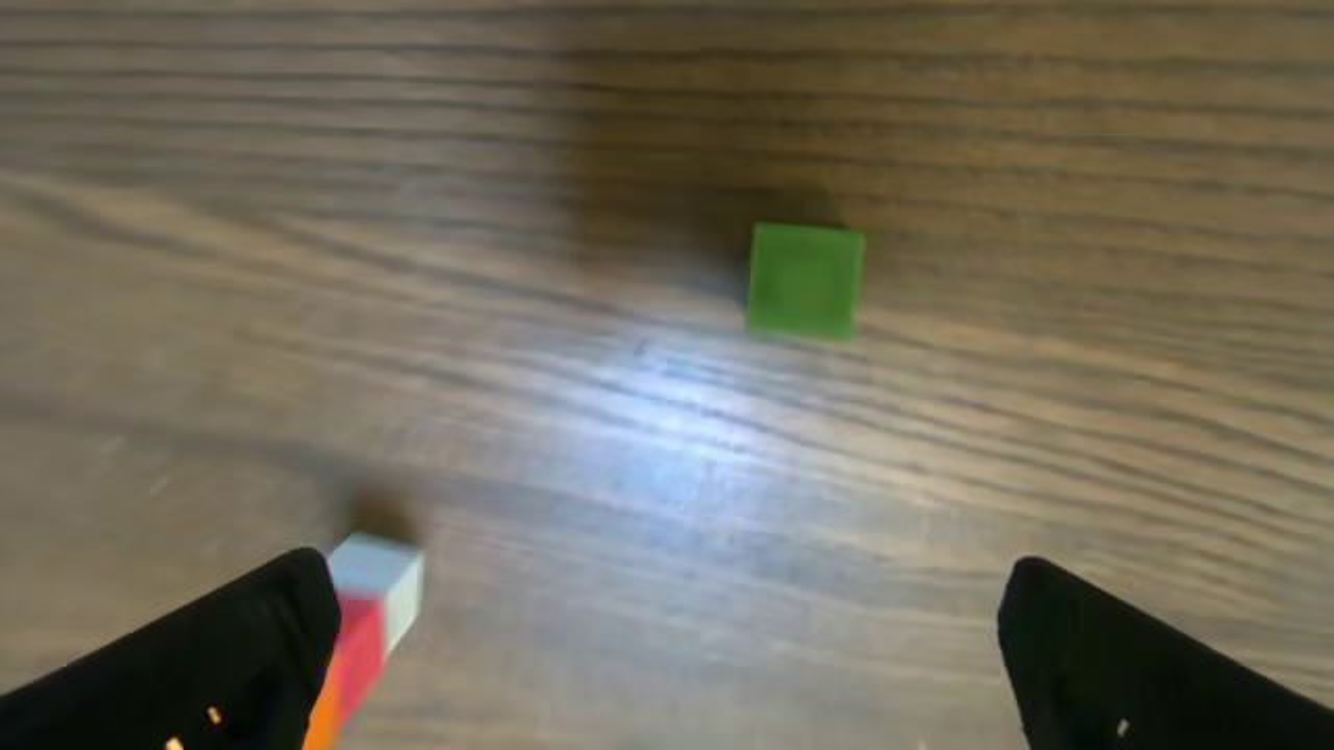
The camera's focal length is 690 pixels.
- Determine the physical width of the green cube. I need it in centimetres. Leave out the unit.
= 2.7
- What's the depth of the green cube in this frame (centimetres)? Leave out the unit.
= 16.7
